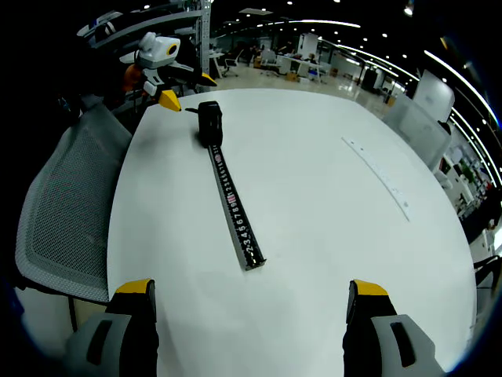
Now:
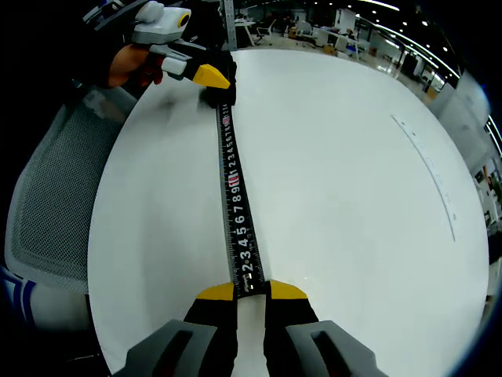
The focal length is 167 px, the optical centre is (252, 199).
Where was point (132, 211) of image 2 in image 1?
[151, 222]
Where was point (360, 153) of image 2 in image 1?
[313, 168]
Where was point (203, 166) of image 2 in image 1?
[205, 187]
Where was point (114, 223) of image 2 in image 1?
[134, 233]
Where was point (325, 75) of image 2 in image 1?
[285, 109]
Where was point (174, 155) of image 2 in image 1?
[180, 179]
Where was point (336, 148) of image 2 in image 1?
[295, 167]
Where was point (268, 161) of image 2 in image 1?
[250, 180]
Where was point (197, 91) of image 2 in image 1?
[187, 128]
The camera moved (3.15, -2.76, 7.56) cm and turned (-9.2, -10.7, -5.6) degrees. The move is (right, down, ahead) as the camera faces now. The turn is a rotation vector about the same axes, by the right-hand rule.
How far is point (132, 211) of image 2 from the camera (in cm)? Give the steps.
In image 1: (151, 222)
Lens distortion: too large to triangulate
Depth ≈ 15.1 cm
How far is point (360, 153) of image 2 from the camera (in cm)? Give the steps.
In image 1: (313, 168)
Lens distortion: too large to triangulate
Depth ≈ 17.2 cm
